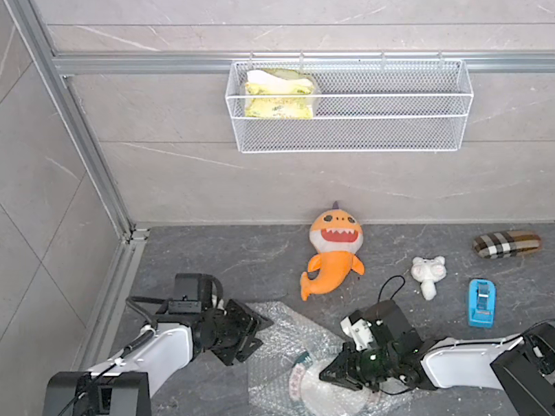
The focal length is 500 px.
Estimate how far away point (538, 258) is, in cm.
116.3
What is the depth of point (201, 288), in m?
0.782
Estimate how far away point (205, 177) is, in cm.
115.9
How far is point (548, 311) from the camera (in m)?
1.073
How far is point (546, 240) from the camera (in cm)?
120.2
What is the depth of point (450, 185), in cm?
117.4
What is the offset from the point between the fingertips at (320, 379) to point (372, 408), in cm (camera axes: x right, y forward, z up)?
9.5, -4.8, -4.3
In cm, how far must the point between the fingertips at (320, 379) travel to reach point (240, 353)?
17.8
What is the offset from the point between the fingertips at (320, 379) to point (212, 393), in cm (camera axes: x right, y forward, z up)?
-20.5, -0.1, -2.7
